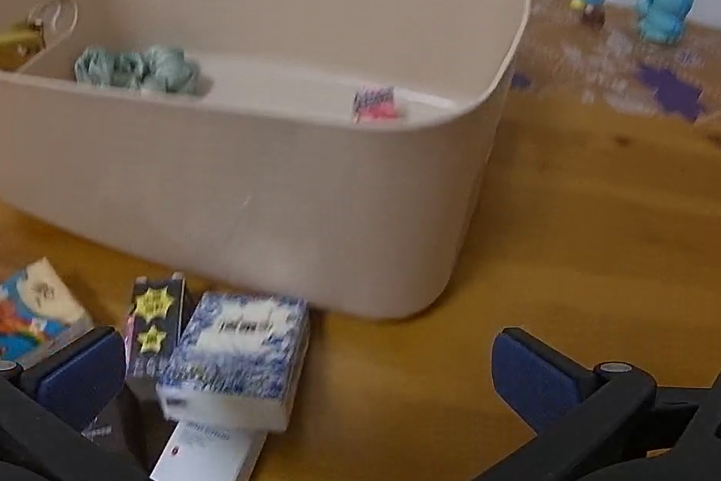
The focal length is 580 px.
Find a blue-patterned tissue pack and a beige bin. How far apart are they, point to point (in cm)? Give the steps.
Blue-patterned tissue pack: pixel (236, 364), depth ≈ 20.7 cm
Beige bin: pixel (257, 185), depth ≈ 20.0 cm
Difference in the image plane ≈ 6.7 cm
Depth difference = 20.7 − 20.0 = 0.7 cm
Total distance = √(difference in the image plane² + depth difference²) = √(6.7² + 0.7²) = 6.7 cm
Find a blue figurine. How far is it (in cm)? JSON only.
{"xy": [662, 6], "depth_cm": 42.4}
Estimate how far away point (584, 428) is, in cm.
7.2
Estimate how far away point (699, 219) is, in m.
0.29
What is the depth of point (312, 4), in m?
0.36
